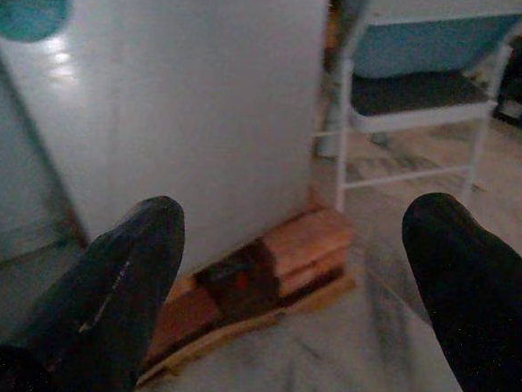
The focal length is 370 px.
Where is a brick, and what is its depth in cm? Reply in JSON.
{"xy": [304, 240], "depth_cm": 80.0}
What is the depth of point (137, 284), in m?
0.07
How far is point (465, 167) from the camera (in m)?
1.00
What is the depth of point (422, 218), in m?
0.09
